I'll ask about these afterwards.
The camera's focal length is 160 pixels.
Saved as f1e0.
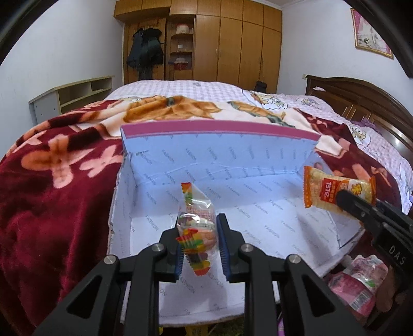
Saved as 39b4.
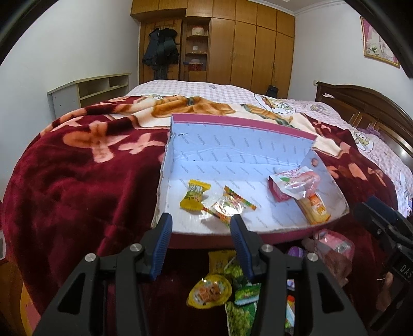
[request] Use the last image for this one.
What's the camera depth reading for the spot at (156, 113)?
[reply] 491 millimeters
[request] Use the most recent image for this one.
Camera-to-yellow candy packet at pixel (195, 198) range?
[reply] 203 millimeters
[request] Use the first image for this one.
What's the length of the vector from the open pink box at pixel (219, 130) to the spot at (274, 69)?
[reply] 3141 millimeters
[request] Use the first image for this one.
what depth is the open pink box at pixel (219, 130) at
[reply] 167 millimeters
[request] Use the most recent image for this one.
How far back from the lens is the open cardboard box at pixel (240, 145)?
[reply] 266 millimeters
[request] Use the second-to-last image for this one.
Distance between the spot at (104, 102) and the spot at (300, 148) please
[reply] 683 millimeters
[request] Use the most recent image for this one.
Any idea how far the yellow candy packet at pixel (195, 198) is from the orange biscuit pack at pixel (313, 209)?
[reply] 183 millimeters
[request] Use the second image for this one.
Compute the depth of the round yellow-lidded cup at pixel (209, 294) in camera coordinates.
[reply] 133 millimeters
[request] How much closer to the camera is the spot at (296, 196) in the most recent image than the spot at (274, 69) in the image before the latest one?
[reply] 2018 millimeters
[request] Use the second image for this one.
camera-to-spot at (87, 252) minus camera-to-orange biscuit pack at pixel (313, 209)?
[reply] -55 millimeters
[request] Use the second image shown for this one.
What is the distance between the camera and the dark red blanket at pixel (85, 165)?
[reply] 237 millimeters
